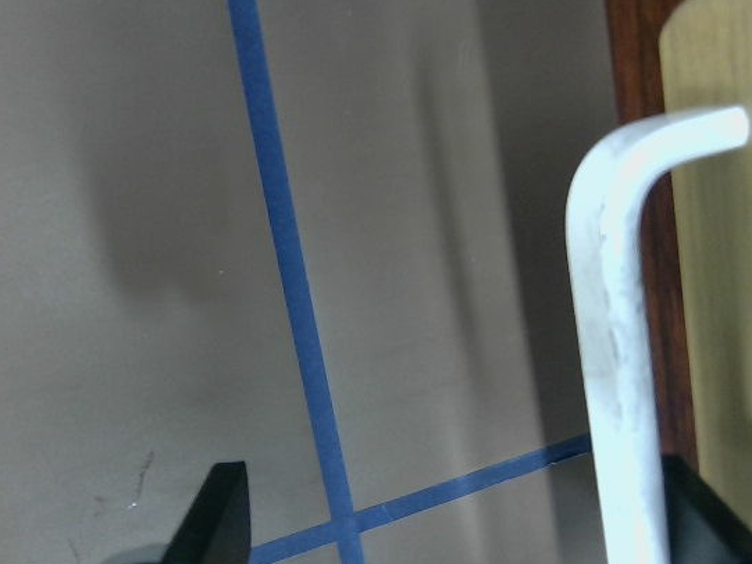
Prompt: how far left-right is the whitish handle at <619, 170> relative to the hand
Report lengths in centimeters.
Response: right 3.3

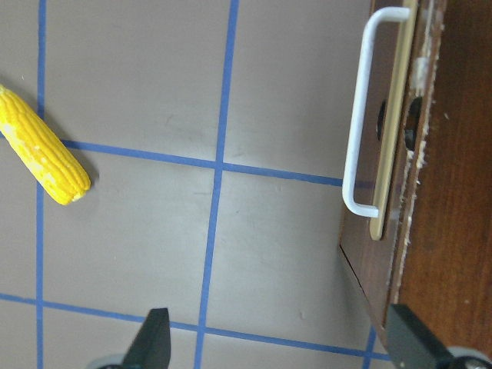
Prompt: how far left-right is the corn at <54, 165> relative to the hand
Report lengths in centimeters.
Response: left 25.4

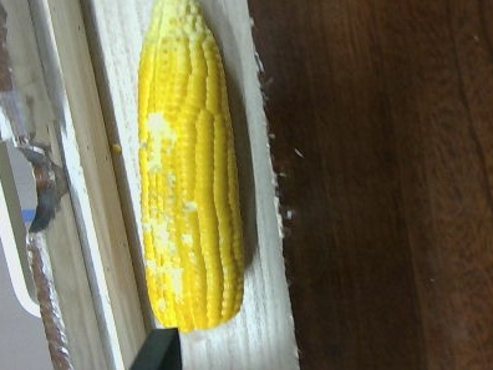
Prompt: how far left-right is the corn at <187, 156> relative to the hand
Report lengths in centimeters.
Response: left 7.1

